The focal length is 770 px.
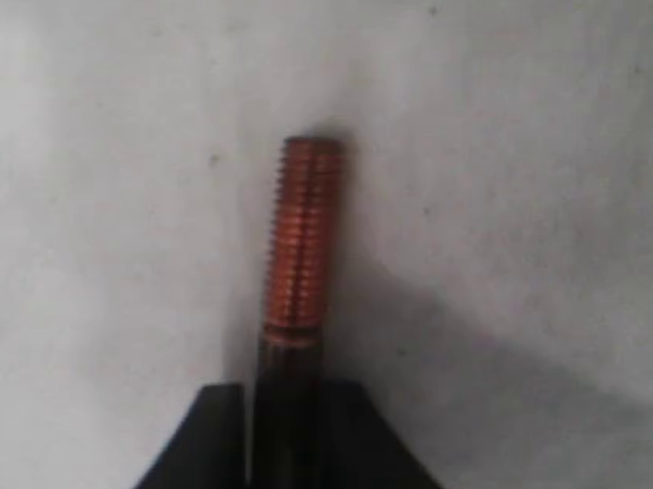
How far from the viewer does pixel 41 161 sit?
13.0 centimetres

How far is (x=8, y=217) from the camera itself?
135 mm

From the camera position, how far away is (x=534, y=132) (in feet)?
0.352

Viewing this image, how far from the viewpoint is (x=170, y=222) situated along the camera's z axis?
126 millimetres

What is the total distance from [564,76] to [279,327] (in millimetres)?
52

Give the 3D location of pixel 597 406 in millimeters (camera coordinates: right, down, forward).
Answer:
(38, 23, 113)

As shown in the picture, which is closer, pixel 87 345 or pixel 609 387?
pixel 609 387

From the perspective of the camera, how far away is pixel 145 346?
0.133 meters

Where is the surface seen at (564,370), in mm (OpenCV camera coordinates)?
(33, 18, 113)

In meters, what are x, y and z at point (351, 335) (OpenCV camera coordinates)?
(0.004, 0.014, 0.122)

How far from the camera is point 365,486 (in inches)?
3.43

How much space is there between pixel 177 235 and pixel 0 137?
0.120 ft

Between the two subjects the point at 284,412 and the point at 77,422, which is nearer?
the point at 284,412

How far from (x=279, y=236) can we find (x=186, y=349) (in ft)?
0.101

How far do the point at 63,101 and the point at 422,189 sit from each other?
6.1 cm

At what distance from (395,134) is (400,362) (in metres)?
0.035

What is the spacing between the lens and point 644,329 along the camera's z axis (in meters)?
0.109

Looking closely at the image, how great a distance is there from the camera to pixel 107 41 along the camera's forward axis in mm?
122

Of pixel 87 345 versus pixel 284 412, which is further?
pixel 87 345

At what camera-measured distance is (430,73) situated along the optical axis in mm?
109
